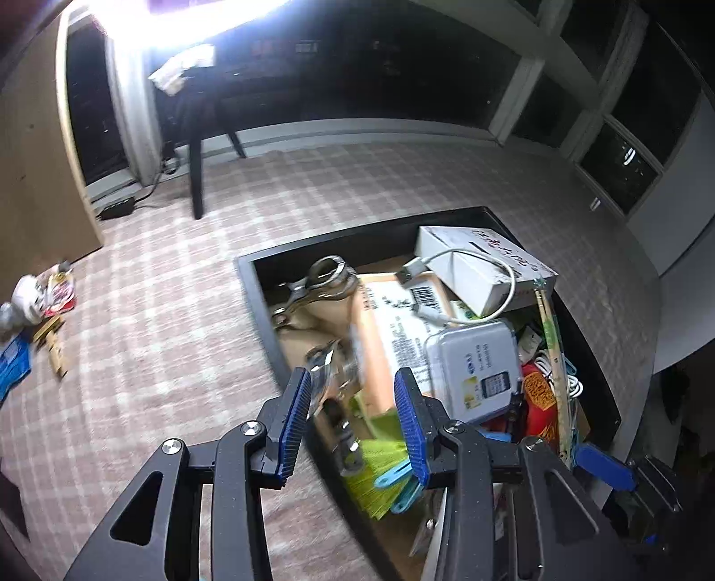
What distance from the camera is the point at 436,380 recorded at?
17.2 centimetres

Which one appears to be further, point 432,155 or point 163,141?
point 432,155

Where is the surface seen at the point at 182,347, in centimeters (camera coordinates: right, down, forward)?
(-15.2, 4.0, 21.0)

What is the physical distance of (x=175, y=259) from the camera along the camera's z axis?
25.4 cm

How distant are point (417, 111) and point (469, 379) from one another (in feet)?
1.974

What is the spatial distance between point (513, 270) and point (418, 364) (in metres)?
0.130

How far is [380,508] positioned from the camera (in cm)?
13.9

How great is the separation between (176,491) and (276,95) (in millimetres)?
511

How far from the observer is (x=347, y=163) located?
396mm

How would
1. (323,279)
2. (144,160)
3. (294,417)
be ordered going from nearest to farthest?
(294,417), (323,279), (144,160)

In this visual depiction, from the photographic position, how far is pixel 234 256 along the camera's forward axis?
0.269 meters

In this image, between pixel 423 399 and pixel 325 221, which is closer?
pixel 423 399

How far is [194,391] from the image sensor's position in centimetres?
19.4

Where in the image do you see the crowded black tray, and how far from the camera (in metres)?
(255, 277), 0.207 metres

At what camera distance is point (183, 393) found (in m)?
0.191

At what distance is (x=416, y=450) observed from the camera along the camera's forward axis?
76mm

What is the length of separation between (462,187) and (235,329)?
1.409ft

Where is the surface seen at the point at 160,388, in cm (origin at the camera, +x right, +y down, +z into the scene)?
(-16.6, 7.4, 18.6)
